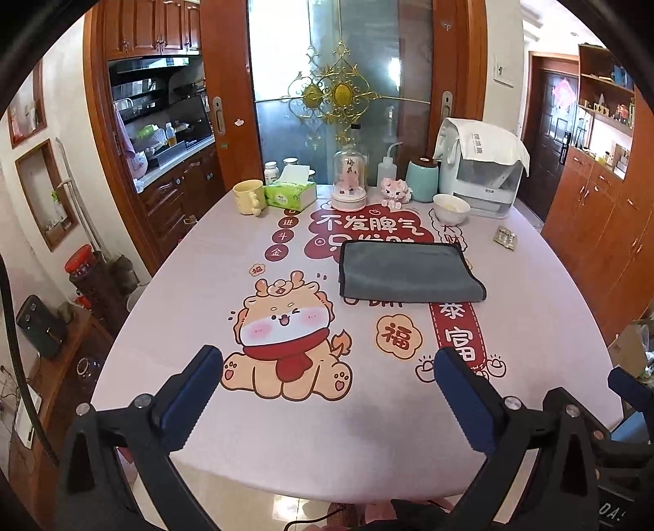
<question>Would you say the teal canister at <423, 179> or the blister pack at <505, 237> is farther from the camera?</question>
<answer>The teal canister</answer>
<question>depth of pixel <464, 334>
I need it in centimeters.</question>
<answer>Approx. 40.0 cm</answer>
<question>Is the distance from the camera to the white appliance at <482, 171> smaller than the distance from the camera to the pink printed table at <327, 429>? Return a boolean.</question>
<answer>False</answer>
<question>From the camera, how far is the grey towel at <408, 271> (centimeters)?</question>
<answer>Approx. 50.6 cm</answer>
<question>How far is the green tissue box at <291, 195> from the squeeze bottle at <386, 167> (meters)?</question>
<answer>Approx. 0.317 m</answer>
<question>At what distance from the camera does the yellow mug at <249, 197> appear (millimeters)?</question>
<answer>Approx. 672 mm</answer>
